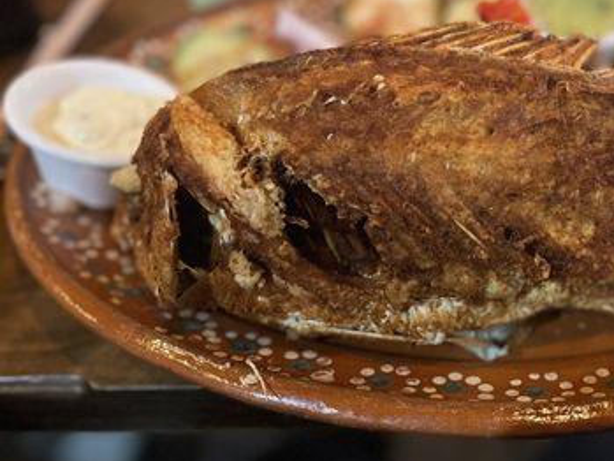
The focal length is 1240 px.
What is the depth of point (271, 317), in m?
0.463
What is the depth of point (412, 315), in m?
0.462
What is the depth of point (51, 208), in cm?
51.9
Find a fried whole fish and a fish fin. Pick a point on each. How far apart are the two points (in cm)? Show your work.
Fried whole fish: at (481, 185), depth ≈ 43.7 cm
Fish fin: at (502, 43), depth ≈ 44.4 cm
Difference across the image ≈ 5.2 cm
Depth difference = 44.4 - 43.7 = 0.7 cm
Total distance = sqrt(difference across the image^2 + depth difference^2) = sqrt(5.2^2 + 0.7^2) = 5.2 cm
